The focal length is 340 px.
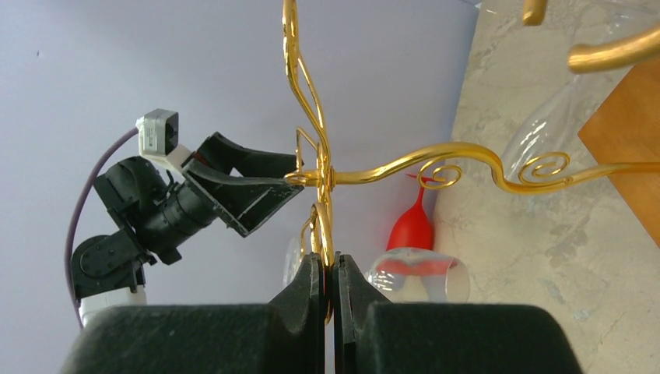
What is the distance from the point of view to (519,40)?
20.35 inches

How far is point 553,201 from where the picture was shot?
0.419 metres

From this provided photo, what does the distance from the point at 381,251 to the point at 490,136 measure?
11.89 inches

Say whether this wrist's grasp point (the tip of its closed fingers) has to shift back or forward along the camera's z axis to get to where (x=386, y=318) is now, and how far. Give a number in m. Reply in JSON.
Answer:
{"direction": "back", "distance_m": 0.114}

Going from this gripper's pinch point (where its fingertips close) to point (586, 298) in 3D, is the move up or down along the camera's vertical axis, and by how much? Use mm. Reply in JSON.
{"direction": "down", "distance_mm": 89}

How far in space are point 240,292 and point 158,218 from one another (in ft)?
0.959

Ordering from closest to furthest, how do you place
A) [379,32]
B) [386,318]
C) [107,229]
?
[386,318]
[107,229]
[379,32]

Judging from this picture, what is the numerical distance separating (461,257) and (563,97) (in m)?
0.282

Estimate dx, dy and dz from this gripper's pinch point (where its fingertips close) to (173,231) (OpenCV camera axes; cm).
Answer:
(-18.9, 2.1, 24.7)

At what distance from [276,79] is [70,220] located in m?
0.413

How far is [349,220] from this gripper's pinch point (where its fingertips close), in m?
0.522

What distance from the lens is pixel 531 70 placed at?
1.590 feet

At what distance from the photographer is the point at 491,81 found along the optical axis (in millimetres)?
565

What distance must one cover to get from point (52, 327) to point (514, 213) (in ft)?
2.517

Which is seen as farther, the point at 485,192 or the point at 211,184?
the point at 485,192

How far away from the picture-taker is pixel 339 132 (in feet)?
2.077

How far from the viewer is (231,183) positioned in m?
0.355

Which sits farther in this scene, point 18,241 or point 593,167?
point 18,241

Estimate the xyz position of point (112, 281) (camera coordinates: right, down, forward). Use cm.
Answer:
(-24.5, 9.8, 36.5)

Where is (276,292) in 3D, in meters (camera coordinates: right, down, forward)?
(-0.115, 0.194, 0.651)

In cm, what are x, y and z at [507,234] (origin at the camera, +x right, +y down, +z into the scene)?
(24.5, 6.2, 48.0)

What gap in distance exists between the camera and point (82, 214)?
55.0cm

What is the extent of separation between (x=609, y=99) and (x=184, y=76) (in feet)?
1.914

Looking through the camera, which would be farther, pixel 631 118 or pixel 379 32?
pixel 379 32

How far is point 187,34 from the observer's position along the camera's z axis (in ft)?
1.782

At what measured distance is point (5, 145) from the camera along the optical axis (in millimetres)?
512

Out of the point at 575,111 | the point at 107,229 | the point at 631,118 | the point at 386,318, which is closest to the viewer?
the point at 386,318
